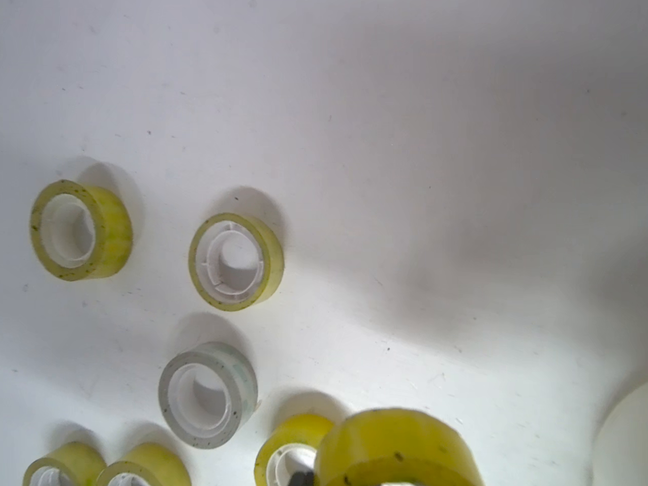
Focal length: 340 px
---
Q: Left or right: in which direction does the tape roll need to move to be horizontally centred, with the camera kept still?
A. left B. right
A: B
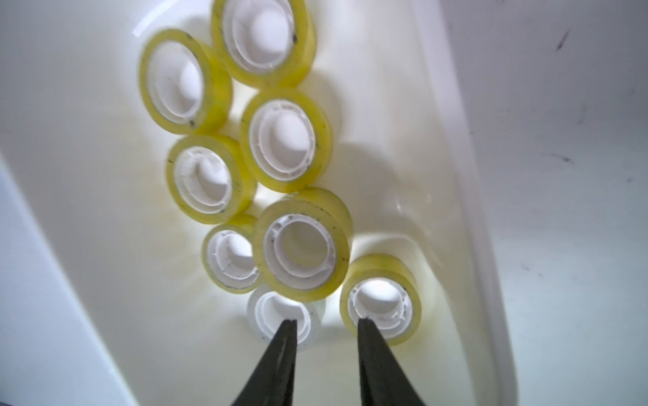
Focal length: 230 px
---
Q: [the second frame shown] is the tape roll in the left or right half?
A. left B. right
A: A
